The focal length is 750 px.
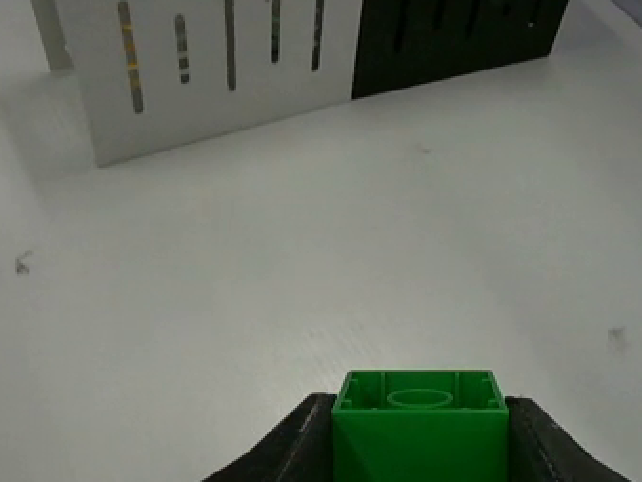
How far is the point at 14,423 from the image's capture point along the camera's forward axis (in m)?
0.390

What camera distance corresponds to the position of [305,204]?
1.652 ft

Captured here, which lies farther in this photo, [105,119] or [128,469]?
[105,119]

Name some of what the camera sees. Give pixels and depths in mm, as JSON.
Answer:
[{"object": "brick", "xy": [421, 437], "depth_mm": 130}]

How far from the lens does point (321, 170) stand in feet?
1.724

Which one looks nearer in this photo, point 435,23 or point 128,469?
point 128,469

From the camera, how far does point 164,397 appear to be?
40.3 cm

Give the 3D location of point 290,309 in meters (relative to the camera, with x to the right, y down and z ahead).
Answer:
(-0.017, 0.041, 0.446)

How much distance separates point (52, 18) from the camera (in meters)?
0.534

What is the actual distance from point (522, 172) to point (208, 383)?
274mm

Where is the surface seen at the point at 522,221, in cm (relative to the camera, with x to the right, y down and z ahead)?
(13.8, -1.3, 50.5)

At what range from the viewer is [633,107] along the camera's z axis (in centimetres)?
60.1

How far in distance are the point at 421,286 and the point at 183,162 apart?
0.182 meters

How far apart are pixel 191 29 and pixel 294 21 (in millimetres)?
69

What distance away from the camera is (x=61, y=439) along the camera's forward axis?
385 mm

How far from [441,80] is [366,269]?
20.8 centimetres

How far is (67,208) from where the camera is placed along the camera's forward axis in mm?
488

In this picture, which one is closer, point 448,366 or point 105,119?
point 448,366
